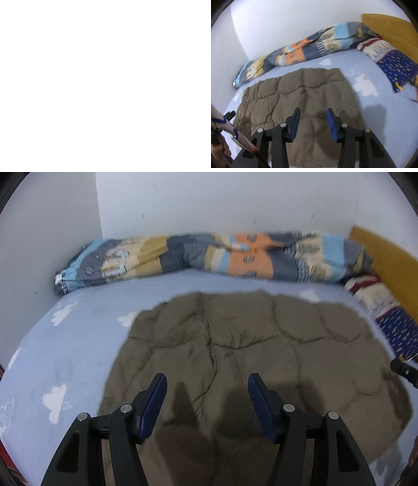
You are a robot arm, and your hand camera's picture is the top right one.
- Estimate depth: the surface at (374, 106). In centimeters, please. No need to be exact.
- 21 cm
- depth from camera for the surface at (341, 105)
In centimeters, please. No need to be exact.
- 17 cm
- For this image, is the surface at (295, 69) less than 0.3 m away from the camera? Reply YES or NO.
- NO
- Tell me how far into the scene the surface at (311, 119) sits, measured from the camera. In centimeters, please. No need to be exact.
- 16 cm
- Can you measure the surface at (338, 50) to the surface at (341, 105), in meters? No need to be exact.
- 0.55 m
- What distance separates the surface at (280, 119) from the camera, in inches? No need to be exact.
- 7 in
